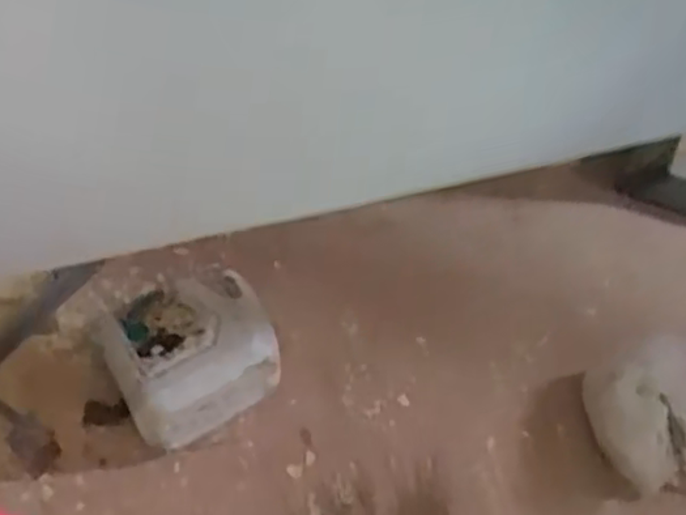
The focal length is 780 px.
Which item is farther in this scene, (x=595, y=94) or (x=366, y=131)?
(x=595, y=94)

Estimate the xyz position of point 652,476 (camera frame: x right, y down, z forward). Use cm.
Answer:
(28.9, 20.4, 73.8)

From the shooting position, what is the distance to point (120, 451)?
0.776 metres

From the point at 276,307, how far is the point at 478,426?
0.269m

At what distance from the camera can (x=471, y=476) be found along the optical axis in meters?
0.769

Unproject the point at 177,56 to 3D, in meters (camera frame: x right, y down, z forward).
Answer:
(-0.083, -0.101, 0.392)

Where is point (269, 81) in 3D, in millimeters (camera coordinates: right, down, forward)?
(-39, -94, 416)

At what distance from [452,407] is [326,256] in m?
0.251

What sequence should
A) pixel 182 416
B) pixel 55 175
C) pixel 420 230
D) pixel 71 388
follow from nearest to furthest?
pixel 55 175
pixel 182 416
pixel 71 388
pixel 420 230

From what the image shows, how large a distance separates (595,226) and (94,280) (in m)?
0.604

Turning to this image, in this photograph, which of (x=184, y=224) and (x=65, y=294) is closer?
(x=184, y=224)

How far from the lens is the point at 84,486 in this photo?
749mm

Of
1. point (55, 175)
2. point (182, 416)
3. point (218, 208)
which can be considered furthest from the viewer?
point (182, 416)

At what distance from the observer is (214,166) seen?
49.4 cm

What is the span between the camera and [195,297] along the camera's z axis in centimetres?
77.0

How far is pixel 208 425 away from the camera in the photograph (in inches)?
30.19

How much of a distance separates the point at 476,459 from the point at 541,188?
41.6 cm

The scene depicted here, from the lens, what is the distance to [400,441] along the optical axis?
79.5 cm

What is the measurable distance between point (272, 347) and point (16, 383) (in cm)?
27.6

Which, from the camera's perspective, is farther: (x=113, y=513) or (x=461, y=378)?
(x=461, y=378)

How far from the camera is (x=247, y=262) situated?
0.954 metres

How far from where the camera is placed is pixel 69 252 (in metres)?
0.523

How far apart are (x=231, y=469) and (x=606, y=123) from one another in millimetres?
467
